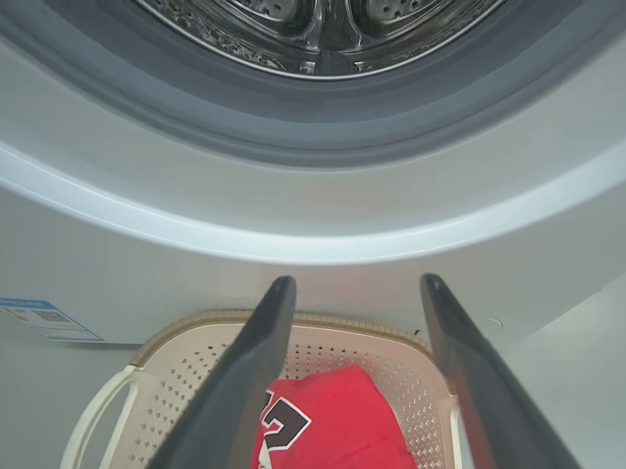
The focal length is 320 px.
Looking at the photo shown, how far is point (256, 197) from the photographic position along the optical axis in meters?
0.23

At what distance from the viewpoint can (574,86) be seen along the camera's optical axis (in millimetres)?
152

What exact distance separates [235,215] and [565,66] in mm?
212

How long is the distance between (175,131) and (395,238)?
6.18 inches

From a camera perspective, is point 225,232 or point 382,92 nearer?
point 382,92

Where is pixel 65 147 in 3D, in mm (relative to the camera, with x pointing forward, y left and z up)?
(201, 143, 50)

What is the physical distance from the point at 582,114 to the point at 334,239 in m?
0.17

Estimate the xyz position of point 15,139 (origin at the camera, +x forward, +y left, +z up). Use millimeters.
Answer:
(196, 168, 54)

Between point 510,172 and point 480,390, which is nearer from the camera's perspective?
point 480,390

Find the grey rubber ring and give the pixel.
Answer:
[300,131]

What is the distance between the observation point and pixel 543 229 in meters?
0.21

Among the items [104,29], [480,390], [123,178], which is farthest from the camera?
[123,178]

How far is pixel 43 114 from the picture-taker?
188mm

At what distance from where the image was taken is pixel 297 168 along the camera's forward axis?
0.21 metres

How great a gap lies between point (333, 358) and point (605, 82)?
30.6 cm

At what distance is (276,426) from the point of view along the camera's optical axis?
26.0cm

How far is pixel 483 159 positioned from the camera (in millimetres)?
188

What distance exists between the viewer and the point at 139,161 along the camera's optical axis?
21.1 cm
